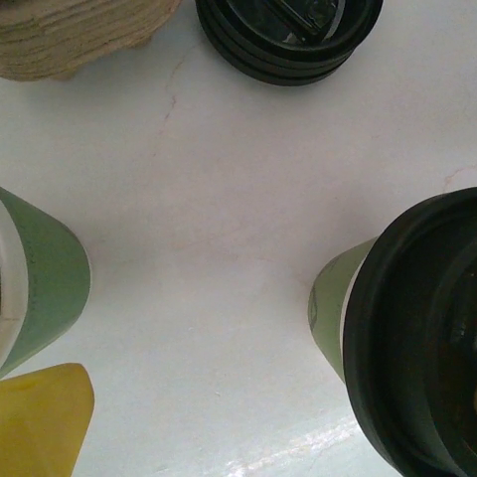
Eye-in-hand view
First claim: the black lid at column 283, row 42 is closer to the camera than the paper cup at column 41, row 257. Second claim: the paper cup is closer to the camera than the black lid. Which should be accepted, the first claim or the second claim?
the second claim
When the paper cup is spotted before the black lid during a straight side-to-side glance across the photo, toward which side, right or left, is the glance moving?
right
If the black lid and the paper cup were packed in a box in reverse order from how the photo shows them, which side would the paper cup be on, left or right?
right
In a depth map where nearer surfaces are rendered brighter, which of the paper cup or the black lid would appear brighter?
the paper cup
